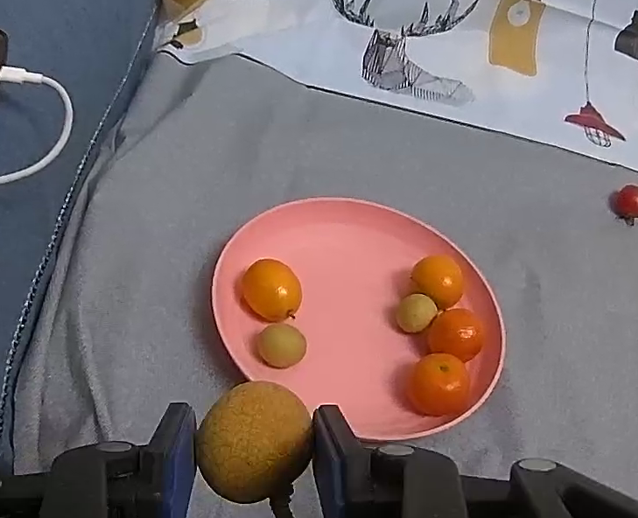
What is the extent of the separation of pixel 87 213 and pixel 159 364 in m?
0.12

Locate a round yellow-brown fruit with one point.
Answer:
[254,437]

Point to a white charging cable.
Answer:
(68,116)

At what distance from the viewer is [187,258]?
440 mm

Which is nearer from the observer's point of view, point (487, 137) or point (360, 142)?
point (360, 142)

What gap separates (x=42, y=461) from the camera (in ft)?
1.01

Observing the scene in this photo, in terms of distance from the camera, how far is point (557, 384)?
0.44m

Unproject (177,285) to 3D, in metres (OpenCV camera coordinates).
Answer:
(-0.093, 0.018, 0.421)

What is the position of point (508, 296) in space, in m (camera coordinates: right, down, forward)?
(0.149, 0.029, 0.495)

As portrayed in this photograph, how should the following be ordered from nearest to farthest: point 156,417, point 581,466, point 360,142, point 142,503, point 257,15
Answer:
point 142,503 → point 156,417 → point 581,466 → point 360,142 → point 257,15

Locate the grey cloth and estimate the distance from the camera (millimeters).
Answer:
(582,307), 501 millimeters

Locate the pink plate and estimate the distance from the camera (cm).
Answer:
(346,246), 47.8 cm

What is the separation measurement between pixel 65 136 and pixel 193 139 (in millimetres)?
226

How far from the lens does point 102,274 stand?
40.1cm

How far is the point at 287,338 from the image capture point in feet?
1.30

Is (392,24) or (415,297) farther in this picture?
(392,24)

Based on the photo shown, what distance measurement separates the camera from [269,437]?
5.12 inches

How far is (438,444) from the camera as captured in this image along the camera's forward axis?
39.0cm

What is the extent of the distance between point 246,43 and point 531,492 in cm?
63.0

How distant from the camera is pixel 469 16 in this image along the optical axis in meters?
0.72

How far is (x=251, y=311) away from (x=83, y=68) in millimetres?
202
